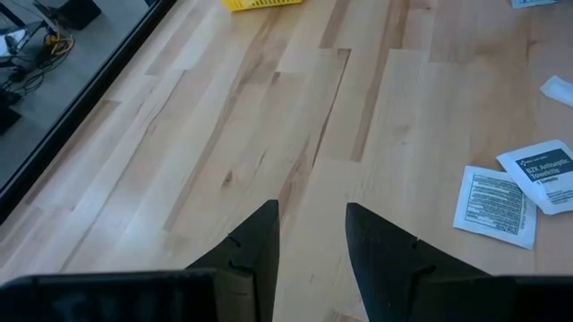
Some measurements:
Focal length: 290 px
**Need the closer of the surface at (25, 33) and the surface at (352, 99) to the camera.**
The surface at (352, 99).

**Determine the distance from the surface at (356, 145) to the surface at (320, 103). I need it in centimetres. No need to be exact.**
7 centimetres.

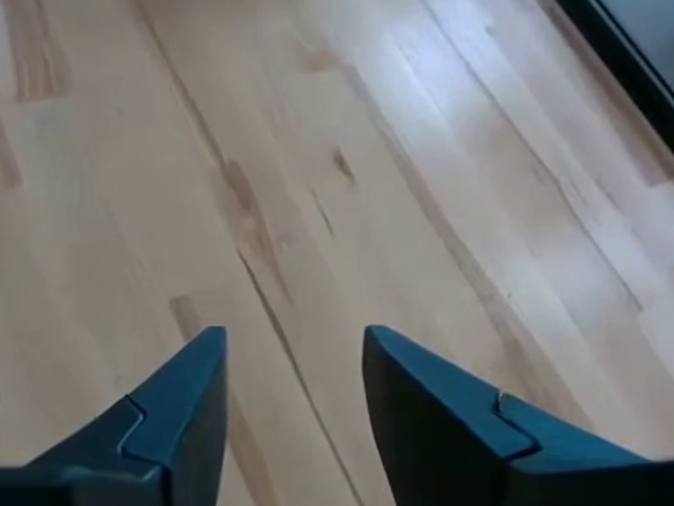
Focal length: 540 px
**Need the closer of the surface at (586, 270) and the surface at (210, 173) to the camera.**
The surface at (210, 173).

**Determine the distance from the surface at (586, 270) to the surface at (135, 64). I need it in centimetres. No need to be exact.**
30 centimetres.

